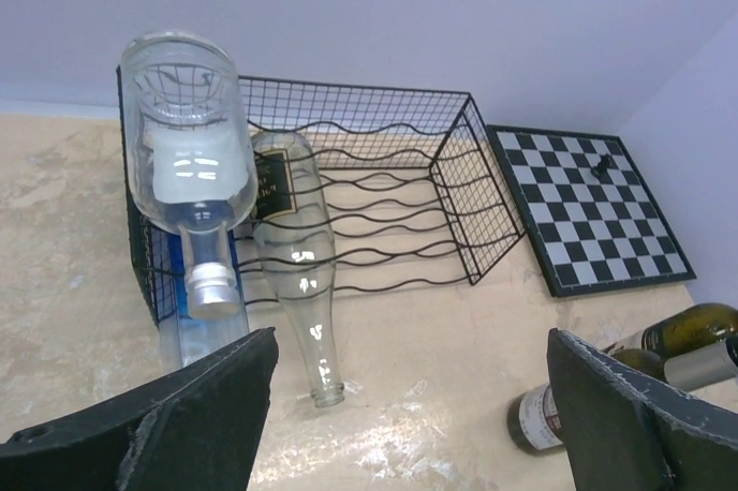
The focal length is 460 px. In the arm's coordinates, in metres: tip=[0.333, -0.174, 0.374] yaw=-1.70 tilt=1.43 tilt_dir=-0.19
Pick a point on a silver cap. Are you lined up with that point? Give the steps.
Silver cap: at (212, 295)
Spot straight below the gripper: (279, 480)
Error right in the image ≈ -0.080 m
Error up in the image ≈ 0.091 m
Image right, in the arm's axes = (cos(yaw), sin(yaw)) = (cos(-1.70), sin(-1.70)) = (-0.129, -0.992)
Image up, in the arm's axes = (-sin(yaw), cos(yaw)) = (0.992, -0.129)
Move = error right × image right + error up × image up = -0.080 × (-0.129, -0.992) + 0.091 × (0.992, -0.129) = (0.101, 0.068) m
Target = tip + move = (0.333, -0.174) + (0.101, 0.068) = (0.434, -0.106) m
Length of the move = √(0.101² + 0.068²) = 0.122 m
Lined up (within 0.02 m)? 0.122 ≥ 0.02, so no
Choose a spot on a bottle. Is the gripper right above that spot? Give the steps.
Bottle: at (734, 358)
Spot straight below the gripper: (279, 480)
Error right in the image ≈ 0.269 m
Error up in the image ≈ 0.058 m
Image right, in the arm's axes = (cos(yaw), sin(yaw)) = (cos(-1.70), sin(-1.70)) = (-0.129, -0.992)
Image up, in the arm's axes = (-sin(yaw), cos(yaw)) = (0.992, -0.129)
Move = error right × image right + error up × image up = 0.269 × (-0.129, -0.992) + 0.058 × (0.992, -0.129) = (0.023, -0.274) m
Target = tip + move = (0.333, -0.174) + (0.023, -0.274) = (0.356, -0.448) m
Length of the move = √(0.023² + (-0.274)²) = 0.275 m
Lined up (within 0.02 m)? 0.275 ≥ 0.02, so no
